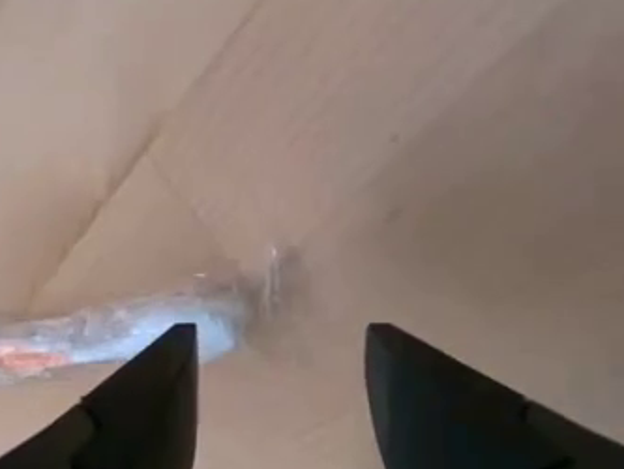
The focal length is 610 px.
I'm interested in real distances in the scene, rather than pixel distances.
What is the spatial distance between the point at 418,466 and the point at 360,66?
0.260 feet

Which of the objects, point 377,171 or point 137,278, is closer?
point 377,171

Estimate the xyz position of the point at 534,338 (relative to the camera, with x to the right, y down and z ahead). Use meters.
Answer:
(0.043, 0.020, 0.124)

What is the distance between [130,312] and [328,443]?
0.065 m

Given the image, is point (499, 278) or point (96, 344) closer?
point (499, 278)

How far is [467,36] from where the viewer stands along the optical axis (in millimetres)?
119

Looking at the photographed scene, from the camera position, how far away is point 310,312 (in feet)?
0.471

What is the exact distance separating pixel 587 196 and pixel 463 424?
0.195 feet

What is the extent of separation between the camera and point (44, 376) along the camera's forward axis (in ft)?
0.620

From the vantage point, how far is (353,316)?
0.139 meters

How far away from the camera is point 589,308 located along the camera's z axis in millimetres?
119

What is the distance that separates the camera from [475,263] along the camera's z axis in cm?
12.6

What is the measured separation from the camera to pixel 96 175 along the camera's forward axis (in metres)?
0.165

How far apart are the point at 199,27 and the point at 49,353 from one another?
0.113m

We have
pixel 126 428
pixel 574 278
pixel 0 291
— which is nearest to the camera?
pixel 126 428

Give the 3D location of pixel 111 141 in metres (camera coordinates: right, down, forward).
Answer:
(-0.055, -0.025, 0.160)

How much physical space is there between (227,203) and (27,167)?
0.073 meters

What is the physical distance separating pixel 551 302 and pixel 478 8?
0.057 m

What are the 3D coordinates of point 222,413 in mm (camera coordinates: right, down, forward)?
(-24, 48, 160)

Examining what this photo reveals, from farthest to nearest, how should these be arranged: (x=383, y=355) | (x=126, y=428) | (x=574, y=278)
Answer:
(x=574, y=278) > (x=383, y=355) > (x=126, y=428)

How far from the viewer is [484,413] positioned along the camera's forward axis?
0.246ft

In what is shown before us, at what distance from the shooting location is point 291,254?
5.64 inches

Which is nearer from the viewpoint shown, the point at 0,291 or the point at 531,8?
the point at 531,8
